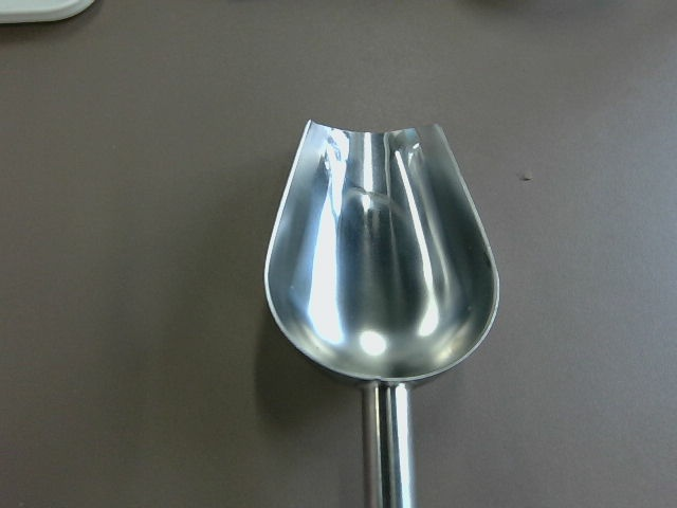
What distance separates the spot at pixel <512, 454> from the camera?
21.6 cm
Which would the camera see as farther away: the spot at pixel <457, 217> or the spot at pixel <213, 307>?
the spot at pixel <213, 307>
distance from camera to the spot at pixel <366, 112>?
28.3 cm
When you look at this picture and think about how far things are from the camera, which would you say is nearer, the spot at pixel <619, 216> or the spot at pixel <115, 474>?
the spot at pixel <115, 474>
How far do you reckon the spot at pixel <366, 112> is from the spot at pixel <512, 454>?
19.3 cm
